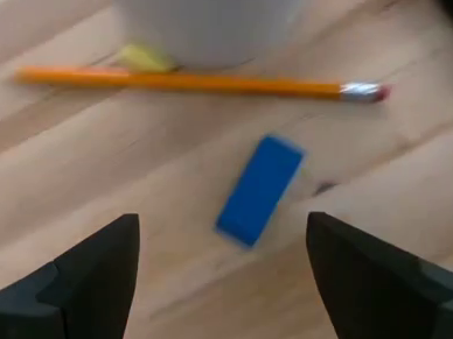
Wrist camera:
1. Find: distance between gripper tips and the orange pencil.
86 mm
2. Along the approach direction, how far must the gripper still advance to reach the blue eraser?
57 mm
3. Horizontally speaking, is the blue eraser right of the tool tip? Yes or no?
yes
